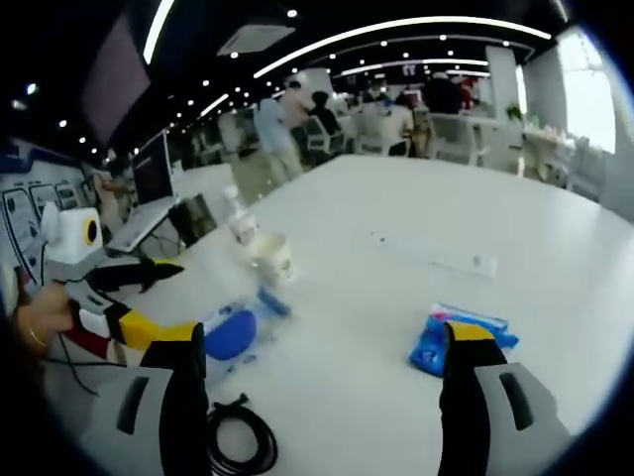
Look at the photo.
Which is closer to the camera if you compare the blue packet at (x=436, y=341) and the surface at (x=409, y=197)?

Should be the blue packet at (x=436, y=341).

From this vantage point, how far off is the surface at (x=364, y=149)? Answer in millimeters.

Around 2350 millimeters.

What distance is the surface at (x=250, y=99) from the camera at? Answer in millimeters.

Around 3904 millimeters.

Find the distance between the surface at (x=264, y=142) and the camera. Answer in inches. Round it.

93 inches.

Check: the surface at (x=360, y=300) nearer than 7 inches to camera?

no

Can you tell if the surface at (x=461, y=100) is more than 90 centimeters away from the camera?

yes

